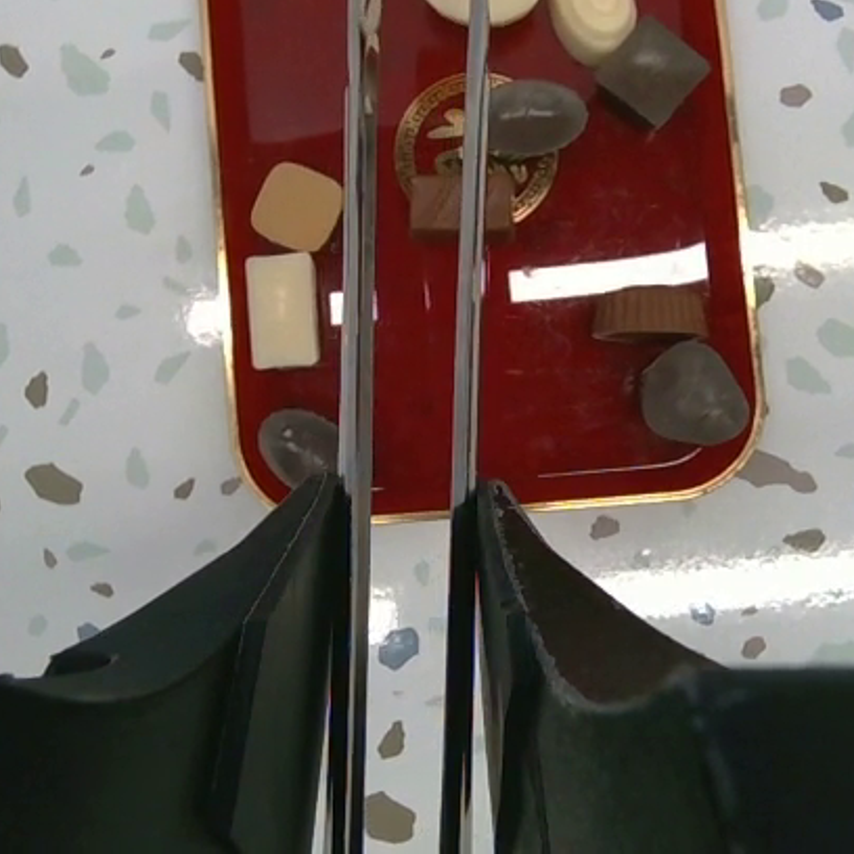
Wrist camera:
(1) Scanning the photo from the right edge inward, does the cream-white chocolate at pixel (593, 7) show up earlier than the cream-white cube at pixel (281, 279)?
Solution: Yes
(2) Swiping on a touchscreen showing this image from the cream-white chocolate at pixel (593, 7) straight over to the cream-white cube at pixel (281, 279), would the swipe go left or right?
Solution: Left
(3) If the camera turned away from the red tray at pixel (639, 206) by mistake, from which edge of the view would the red tray at pixel (639, 206) leave, right or left?
Solution: Right
